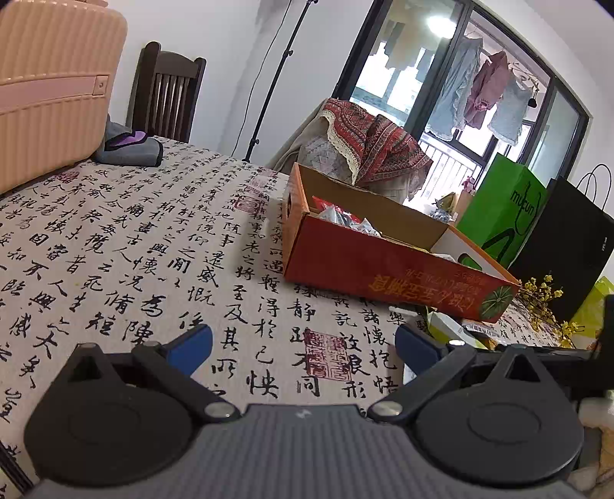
As for the point at (470, 159) and the point at (311, 339), the farther away is the point at (470, 159).
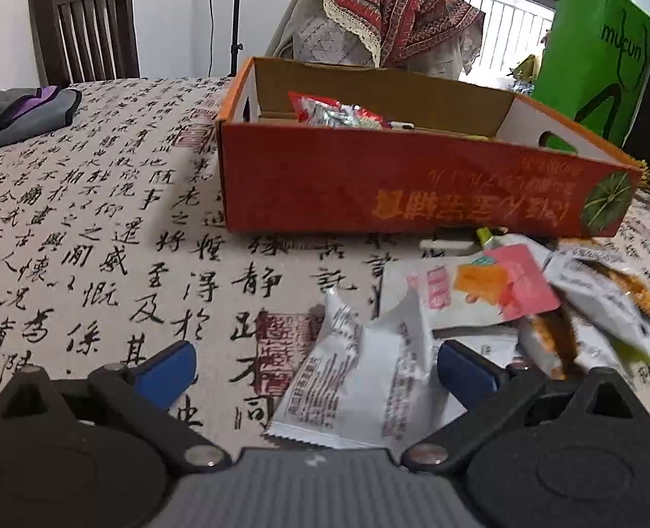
As for the point at (394, 99) and the point at (575, 359), the farther away is the point at (394, 99).
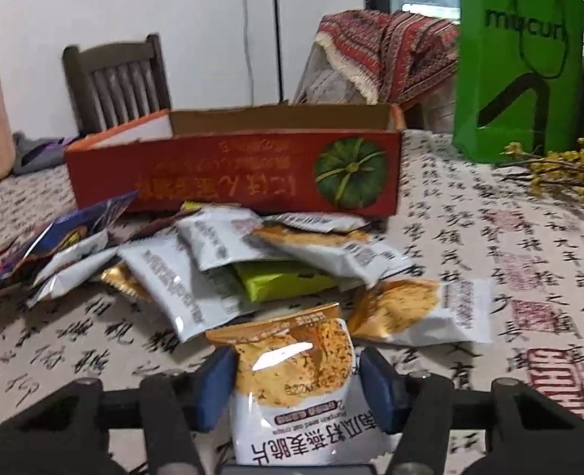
As for the point at (375, 333) and the point at (125, 48), the farther away is the point at (125, 48).
